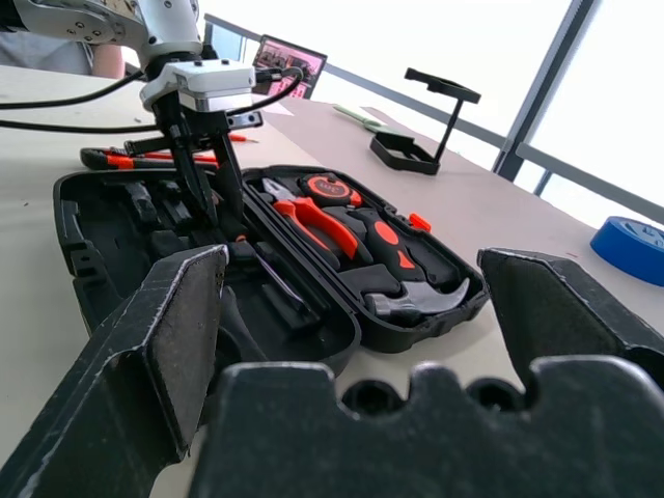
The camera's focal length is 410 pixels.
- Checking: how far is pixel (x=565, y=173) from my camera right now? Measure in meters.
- approximately 0.828 m
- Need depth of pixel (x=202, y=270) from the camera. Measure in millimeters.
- approximately 86 mm
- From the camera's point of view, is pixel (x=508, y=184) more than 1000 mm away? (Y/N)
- N
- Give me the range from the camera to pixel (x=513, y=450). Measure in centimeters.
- approximately 4.1 cm
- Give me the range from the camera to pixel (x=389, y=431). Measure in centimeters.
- approximately 4.4 cm
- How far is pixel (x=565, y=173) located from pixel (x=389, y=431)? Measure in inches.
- approximately 36.8 in
